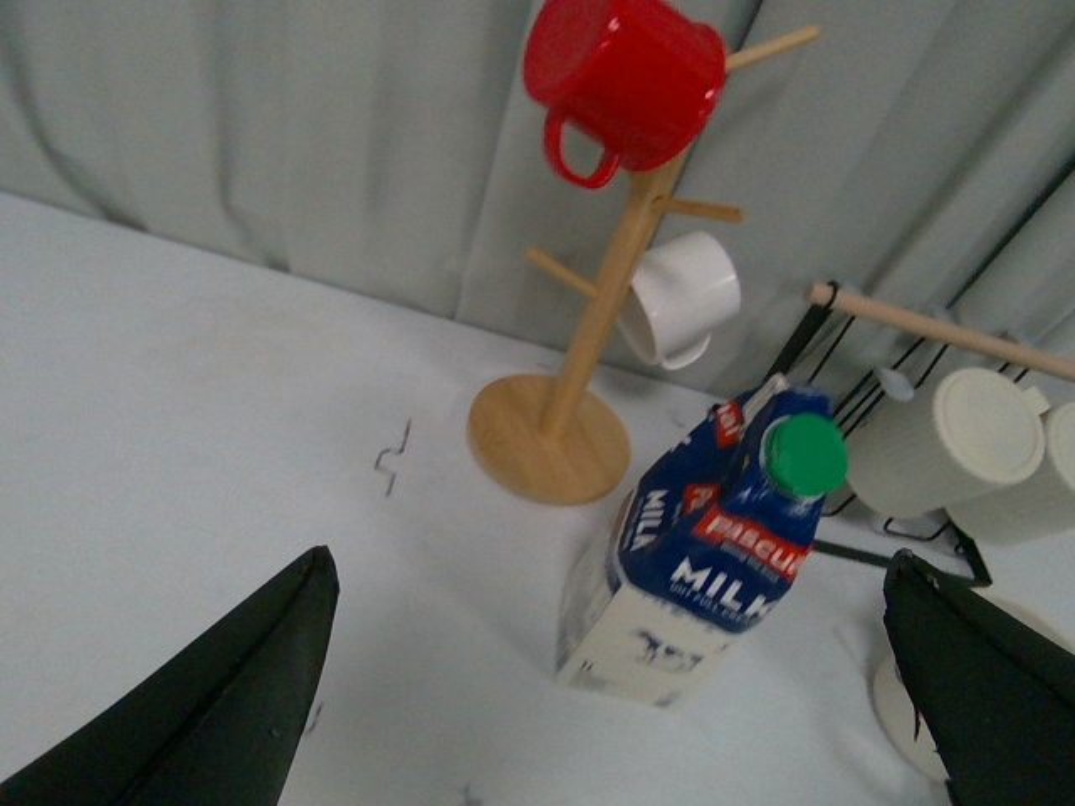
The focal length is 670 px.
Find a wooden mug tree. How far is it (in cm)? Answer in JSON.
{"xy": [546, 437], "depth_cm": 49.7}
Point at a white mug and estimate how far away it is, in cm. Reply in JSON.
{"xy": [1035, 507], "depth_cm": 42.8}
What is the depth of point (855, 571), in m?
0.507
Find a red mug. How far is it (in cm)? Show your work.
Pixel: (625, 71)
Endpoints: (531, 94), (718, 94)
Span in pixels = 718 - 531 = 187 px
Actual span ≈ 8.5 cm
Depth = focal length * actual span / span in pixels = 670 * 8.5 / 187 = 30.5 cm
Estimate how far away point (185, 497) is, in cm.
40.2
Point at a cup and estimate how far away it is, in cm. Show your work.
Pixel: (684, 284)
Endpoints: (635, 350), (721, 247)
Span in pixels = sqrt((721 - 635)^2 + (350 - 247)^2) = 134 px
Actual span ≈ 8.8 cm
Depth = focal length * actual span / span in pixels = 670 * 8.8 / 134 = 44.0 cm
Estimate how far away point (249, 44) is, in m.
0.425
